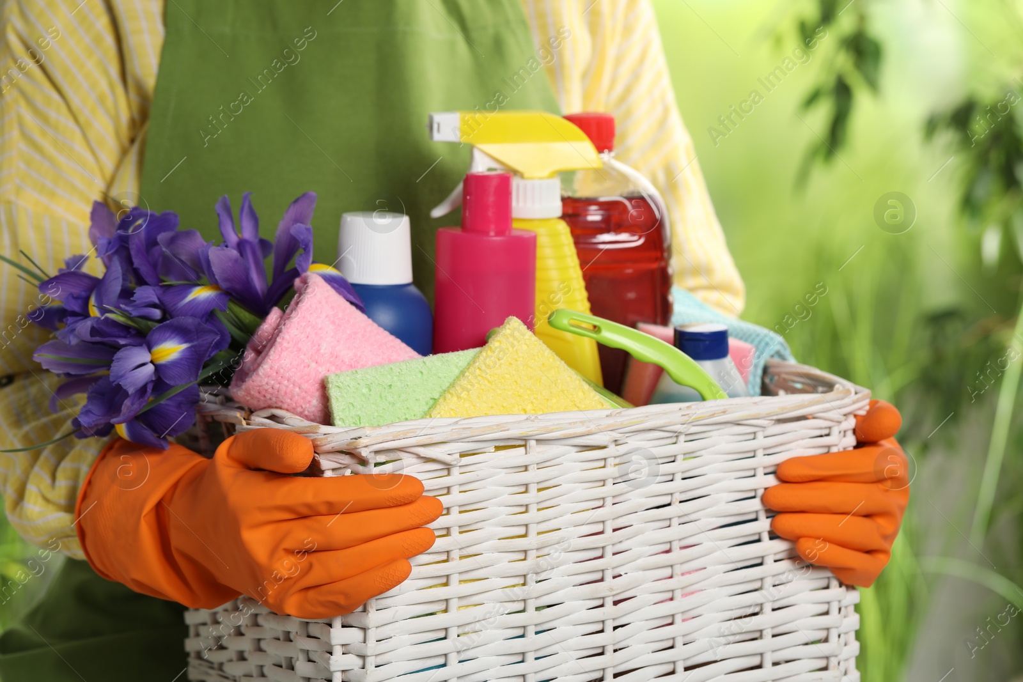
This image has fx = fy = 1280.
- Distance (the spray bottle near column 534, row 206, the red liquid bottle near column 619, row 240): 72 mm
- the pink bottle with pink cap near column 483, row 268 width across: 60 mm
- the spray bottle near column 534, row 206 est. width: 113 mm
